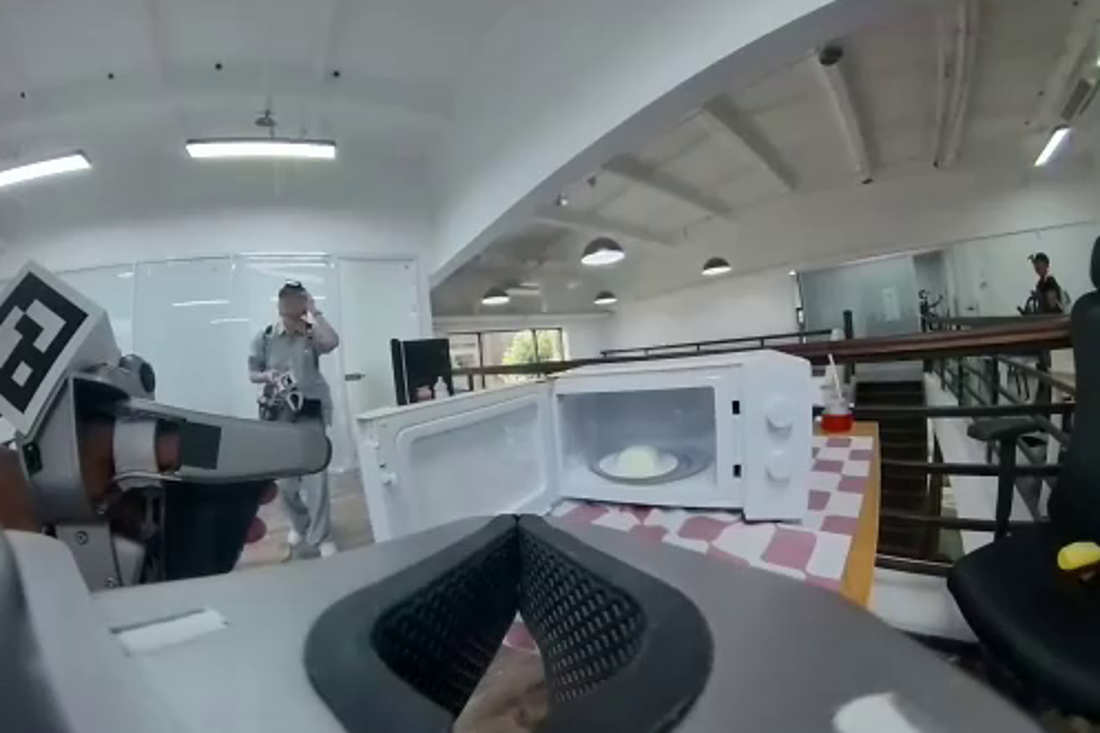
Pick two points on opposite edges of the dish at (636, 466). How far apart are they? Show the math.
Real span ≈ 15.4 cm
Opposite edges: (600, 461), (676, 461)
Span in the image = 676 - 600 = 76 px
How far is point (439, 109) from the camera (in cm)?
296.3
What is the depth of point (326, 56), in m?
2.048
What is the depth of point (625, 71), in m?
1.414
